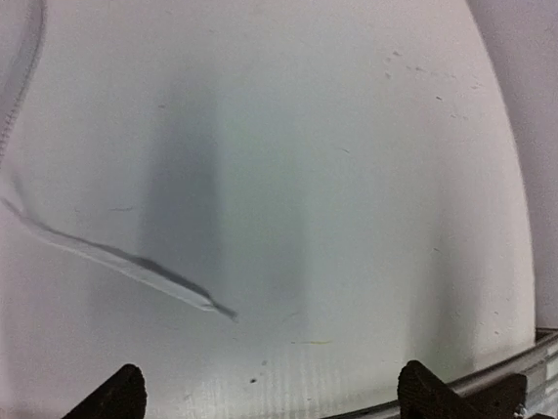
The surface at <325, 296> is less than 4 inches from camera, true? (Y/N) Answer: N
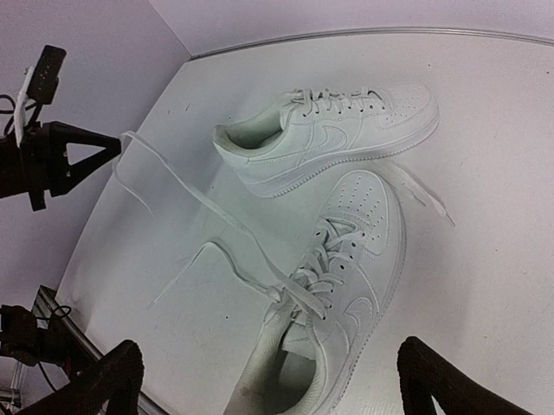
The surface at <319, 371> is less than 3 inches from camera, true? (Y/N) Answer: N
